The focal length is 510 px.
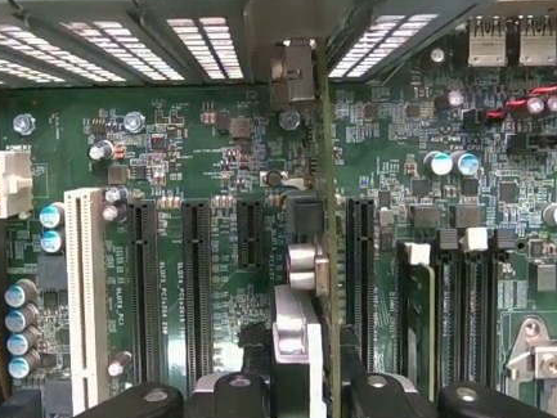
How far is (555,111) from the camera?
0.593 ft

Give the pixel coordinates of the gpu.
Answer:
(326, 247)

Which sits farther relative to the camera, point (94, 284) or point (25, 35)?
point (94, 284)

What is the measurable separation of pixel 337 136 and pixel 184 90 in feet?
0.199

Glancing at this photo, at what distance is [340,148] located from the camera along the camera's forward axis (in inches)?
7.56

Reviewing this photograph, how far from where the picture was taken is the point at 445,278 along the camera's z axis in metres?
0.196

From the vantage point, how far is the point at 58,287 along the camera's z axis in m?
0.192

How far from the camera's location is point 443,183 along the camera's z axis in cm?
19.4

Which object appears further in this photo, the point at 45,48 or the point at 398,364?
the point at 398,364

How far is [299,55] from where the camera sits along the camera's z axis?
0.406 ft

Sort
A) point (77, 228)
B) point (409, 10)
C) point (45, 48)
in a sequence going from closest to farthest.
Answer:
point (409, 10) → point (45, 48) → point (77, 228)

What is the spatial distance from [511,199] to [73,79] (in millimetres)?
166

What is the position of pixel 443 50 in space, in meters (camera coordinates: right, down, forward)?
(0.059, -0.057, 0.180)

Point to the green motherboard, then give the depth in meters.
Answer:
[193,151], 0.191 meters

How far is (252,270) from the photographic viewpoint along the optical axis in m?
0.197

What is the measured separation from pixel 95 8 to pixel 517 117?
15.7 centimetres

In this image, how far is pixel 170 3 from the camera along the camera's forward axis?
8.5 cm

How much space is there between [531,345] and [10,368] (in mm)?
199

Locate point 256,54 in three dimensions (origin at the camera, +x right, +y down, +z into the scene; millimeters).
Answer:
(-6, -41, 133)
